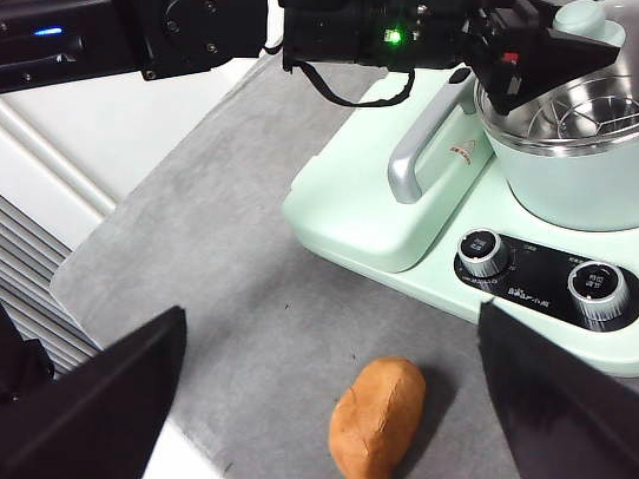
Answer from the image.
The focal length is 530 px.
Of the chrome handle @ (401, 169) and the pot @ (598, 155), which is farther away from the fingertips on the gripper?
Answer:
The chrome handle.
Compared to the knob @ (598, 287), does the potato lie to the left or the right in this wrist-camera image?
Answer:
Left.
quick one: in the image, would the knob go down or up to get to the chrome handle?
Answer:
Up.
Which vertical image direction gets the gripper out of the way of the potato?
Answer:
Up.
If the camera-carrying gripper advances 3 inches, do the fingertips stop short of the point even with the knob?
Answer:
Yep.
